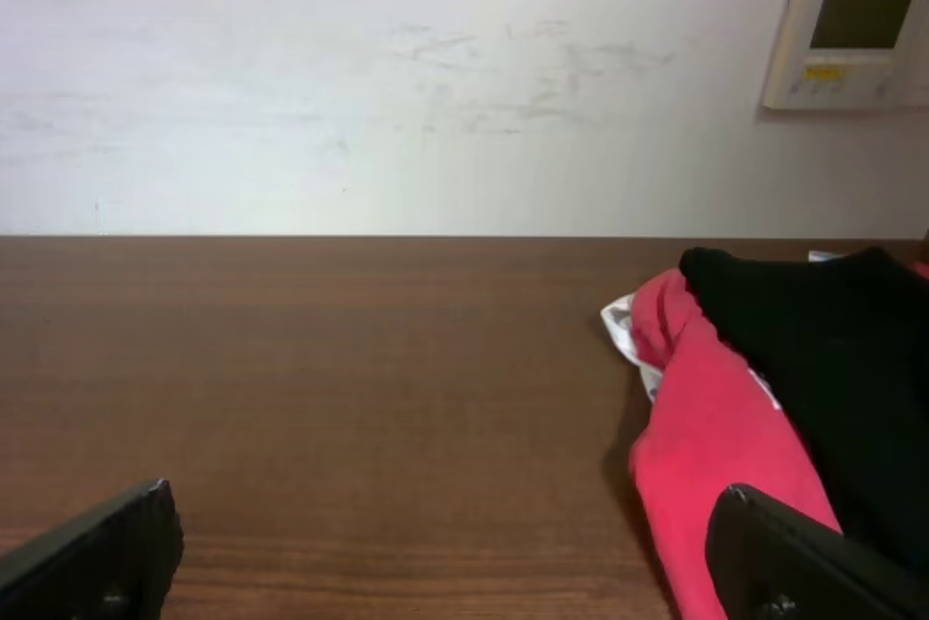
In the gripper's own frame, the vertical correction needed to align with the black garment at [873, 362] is 135 mm down.
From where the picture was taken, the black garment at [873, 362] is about 400 mm away.
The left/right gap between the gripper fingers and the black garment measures 301 mm to the right.
